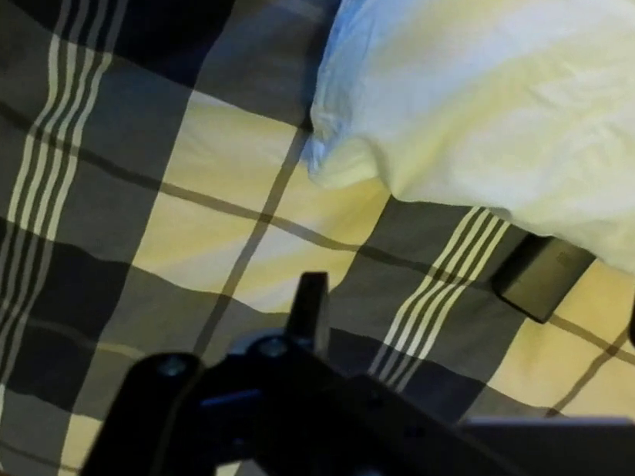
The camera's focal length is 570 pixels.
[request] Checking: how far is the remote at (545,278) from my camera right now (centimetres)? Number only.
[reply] 42.5
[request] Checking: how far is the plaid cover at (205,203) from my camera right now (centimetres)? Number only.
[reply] 42.6
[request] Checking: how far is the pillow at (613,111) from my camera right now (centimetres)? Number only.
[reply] 29.9
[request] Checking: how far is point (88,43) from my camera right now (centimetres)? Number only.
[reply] 38.5
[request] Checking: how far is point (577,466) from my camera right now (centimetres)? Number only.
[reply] 8.3
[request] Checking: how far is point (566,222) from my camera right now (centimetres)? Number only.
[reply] 33.7
